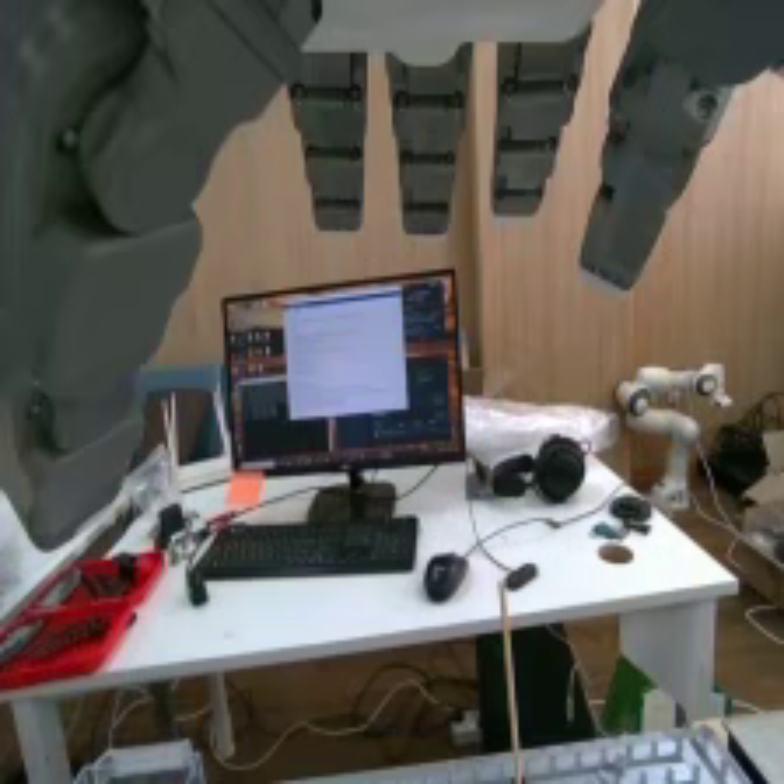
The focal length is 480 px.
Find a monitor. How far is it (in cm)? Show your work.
Location: (351, 379)
Opposite edges: (231, 396), (458, 381)
Span in pixels = √((458 − 231)² + (396 − 381)²) = 227 px
True span ≈ 50.9 cm
Depth = focal length × true span / span in pixels = 480 × 50.9 / 227 = 107.6 cm
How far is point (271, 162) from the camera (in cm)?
246.8
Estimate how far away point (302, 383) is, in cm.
106.6
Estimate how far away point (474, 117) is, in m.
2.400
